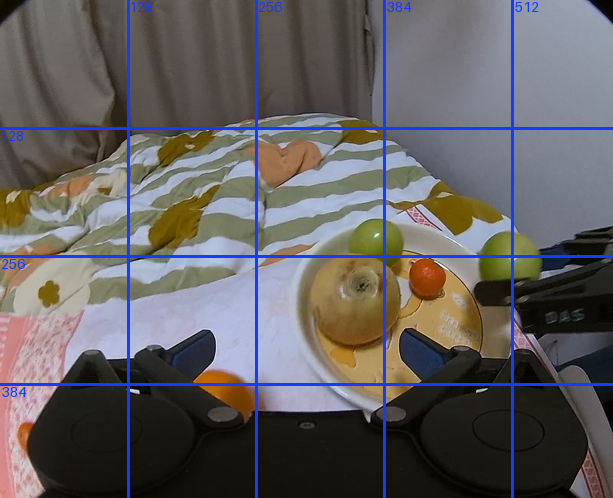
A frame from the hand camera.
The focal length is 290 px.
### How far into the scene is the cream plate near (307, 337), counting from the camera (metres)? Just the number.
0.212

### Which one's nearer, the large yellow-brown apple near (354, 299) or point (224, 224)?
large yellow-brown apple near (354, 299)

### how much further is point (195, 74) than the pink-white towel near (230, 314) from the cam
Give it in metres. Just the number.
0.679

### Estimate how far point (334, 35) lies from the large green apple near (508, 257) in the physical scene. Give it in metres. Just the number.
1.299

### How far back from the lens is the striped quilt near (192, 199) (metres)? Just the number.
0.688

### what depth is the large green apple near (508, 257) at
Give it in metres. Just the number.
0.168

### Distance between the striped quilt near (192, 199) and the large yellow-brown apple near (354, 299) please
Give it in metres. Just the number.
0.625

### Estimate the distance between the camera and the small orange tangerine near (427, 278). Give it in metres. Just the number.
0.246

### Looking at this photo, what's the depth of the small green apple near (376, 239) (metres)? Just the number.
0.250

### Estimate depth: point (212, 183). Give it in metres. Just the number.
0.717

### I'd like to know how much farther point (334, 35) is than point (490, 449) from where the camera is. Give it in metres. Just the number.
0.920

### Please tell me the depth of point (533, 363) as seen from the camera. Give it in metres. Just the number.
0.073

